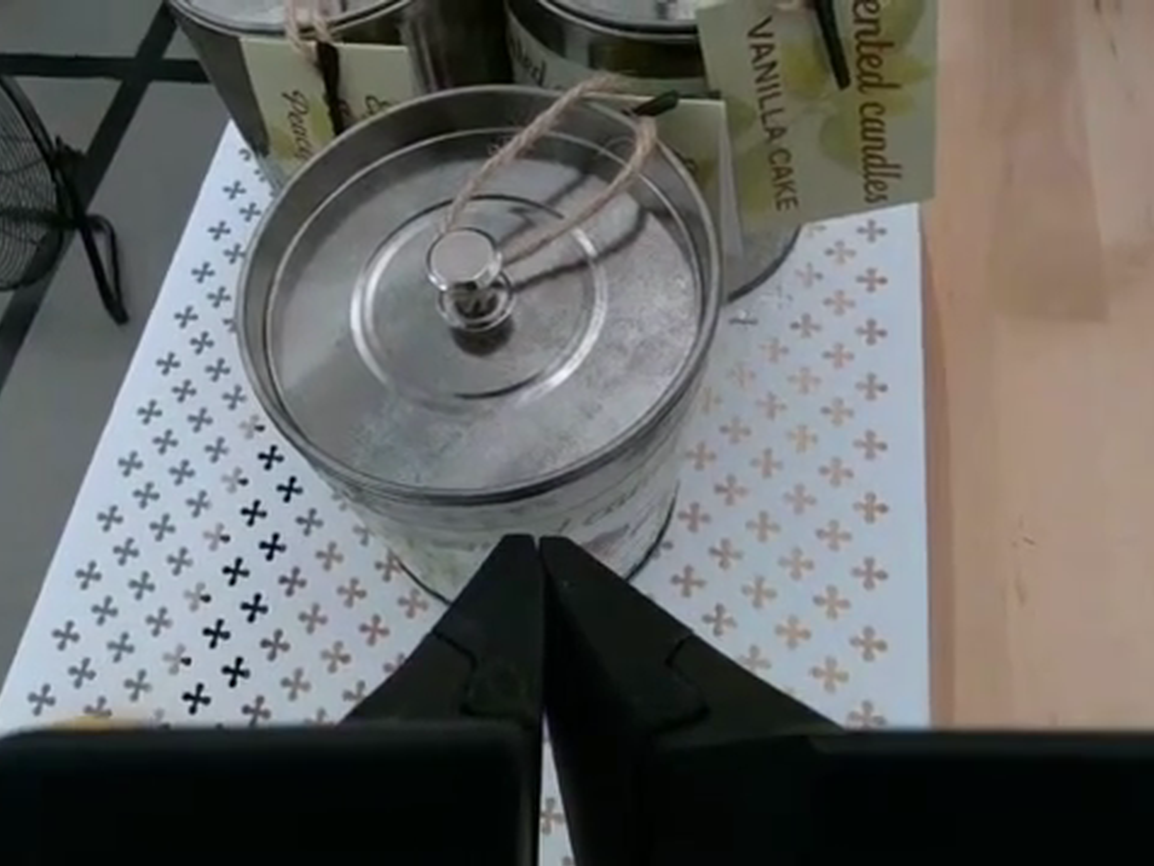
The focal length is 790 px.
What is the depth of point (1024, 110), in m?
0.38
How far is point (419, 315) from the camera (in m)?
0.13
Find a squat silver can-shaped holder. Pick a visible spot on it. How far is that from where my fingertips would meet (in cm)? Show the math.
Where the fingertips would meet: pixel (541, 580), depth ~ 11.0 cm
Squat silver can-shaped holder: pixel (475, 376), depth ~ 12.2 cm
Forward = object depth - fingertip depth = 12.2 - 11.0 = 1.2 cm
Right of the fingertips ~ -0.9 cm
Down from the fingertips ~ -2.9 cm
Distance = sqrt(forward**2 + right**2 + down**2) = sqrt(1.2**2 + (-0.9)**2 + (-2.9)**2) = 3.3 cm
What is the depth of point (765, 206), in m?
0.16
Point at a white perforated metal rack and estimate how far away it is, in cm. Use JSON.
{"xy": [233, 613], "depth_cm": 19.7}
